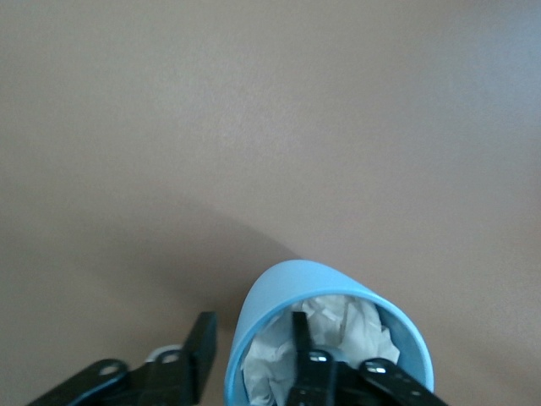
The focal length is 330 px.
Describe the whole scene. A light blue cup stuffed with crumpled white material, which looks like paper or tissue, is at the bottom of the view against a plain beige surface. Black gripper fingers reach in from the bottom edge, with one over the cup's opening and another to its left. A soft shadow falls on the surface to the left of the cup, and the rest of the surface is empty.
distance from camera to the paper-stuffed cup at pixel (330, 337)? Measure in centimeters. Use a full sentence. The distance from the camera to the paper-stuffed cup at pixel (330, 337) comes out to 14.9 cm.
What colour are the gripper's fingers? Black.
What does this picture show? It shows a robot gripper's black fingers at a light blue cup filled with crumpled white material, against a plain beige surface.
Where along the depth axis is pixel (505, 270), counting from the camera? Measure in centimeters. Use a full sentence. From where the picture was taken, pixel (505, 270) is about 23.9 cm away.
